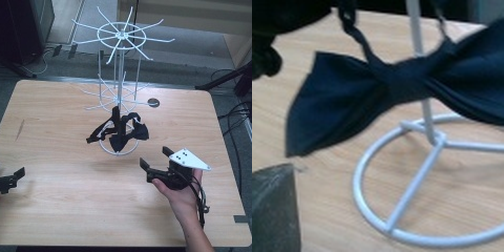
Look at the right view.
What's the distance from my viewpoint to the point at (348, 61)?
That's 18.1 cm.

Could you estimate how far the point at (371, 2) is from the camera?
About 148.2 cm.

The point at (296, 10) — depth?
15.5 cm.

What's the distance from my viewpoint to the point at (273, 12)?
It's 15.2 cm away.

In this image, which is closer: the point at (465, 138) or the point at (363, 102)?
The point at (363, 102) is in front.

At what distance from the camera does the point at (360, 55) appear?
It's 48.0 cm away.

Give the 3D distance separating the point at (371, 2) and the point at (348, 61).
Just about 136.0 cm.

